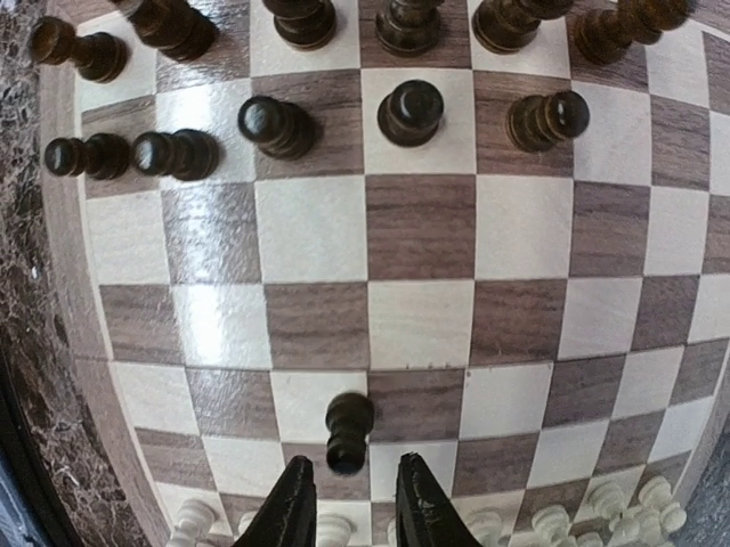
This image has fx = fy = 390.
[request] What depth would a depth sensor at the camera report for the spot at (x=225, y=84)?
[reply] Estimated at 9.8 cm.
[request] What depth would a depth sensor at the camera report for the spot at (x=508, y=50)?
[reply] Estimated at 9.0 cm.
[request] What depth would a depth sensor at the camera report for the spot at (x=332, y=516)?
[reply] Estimated at 13.3 cm.
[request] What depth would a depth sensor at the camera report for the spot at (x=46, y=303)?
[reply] Estimated at 14.7 cm.
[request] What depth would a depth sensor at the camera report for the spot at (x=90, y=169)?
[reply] Estimated at 9.2 cm.
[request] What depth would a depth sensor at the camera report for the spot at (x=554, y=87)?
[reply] Estimated at 9.3 cm.
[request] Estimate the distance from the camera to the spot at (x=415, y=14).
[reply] That's 7.2 cm.
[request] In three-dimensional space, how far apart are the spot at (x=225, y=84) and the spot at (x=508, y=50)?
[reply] They're about 7.9 cm apart.
